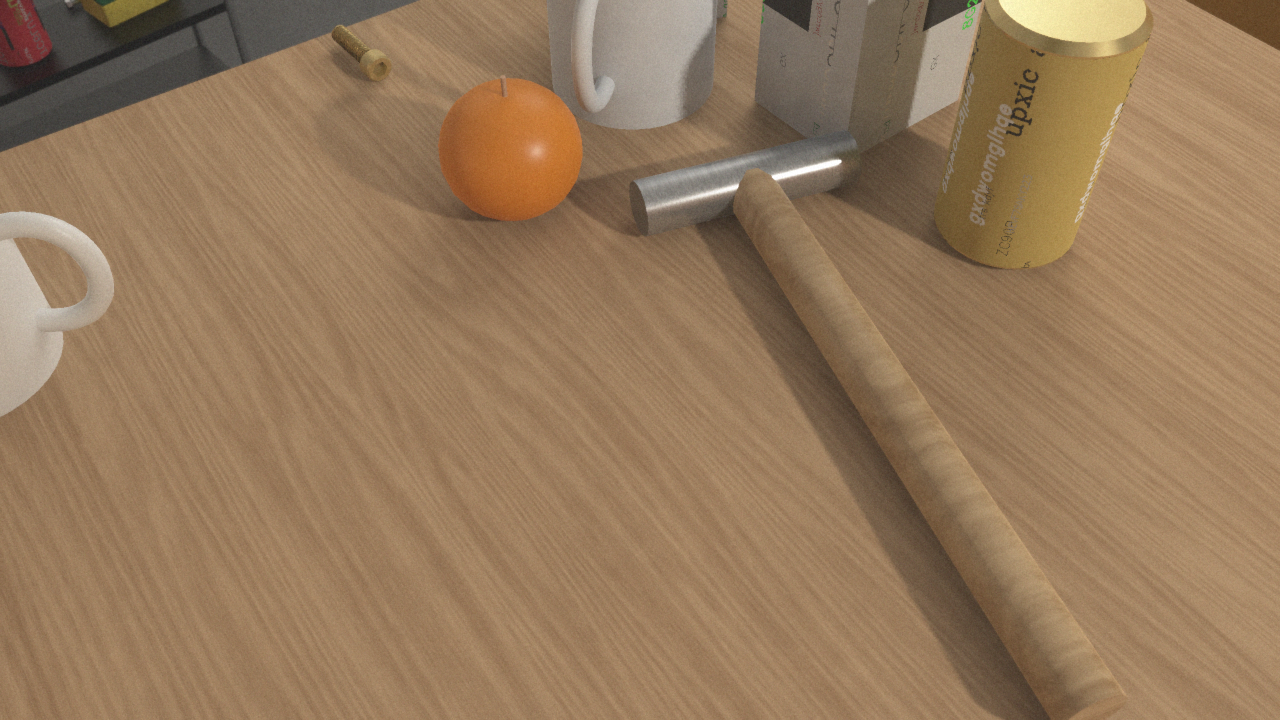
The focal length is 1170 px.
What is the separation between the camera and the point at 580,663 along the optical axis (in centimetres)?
41.2

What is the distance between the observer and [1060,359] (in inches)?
19.89

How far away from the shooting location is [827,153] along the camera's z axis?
55.9cm

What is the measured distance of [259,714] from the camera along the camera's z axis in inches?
15.75

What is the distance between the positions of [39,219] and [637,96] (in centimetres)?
28.4

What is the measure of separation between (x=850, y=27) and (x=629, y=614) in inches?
11.41

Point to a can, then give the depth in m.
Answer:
(1036, 125), 0.477 m

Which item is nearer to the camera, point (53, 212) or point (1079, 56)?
point (1079, 56)

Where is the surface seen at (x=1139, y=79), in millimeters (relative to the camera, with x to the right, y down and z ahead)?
(273, -154, 639)

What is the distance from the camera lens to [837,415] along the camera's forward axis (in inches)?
19.10

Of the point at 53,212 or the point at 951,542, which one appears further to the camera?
the point at 53,212

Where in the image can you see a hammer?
(890, 404)

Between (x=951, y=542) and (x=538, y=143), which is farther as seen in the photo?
(x=538, y=143)

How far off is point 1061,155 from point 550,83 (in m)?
0.28

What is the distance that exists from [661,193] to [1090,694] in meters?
0.28

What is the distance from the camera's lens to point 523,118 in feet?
1.71

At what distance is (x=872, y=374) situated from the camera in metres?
0.47

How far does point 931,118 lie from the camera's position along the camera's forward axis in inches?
24.29

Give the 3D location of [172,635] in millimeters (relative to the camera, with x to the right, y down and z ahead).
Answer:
(-168, 99, 420)
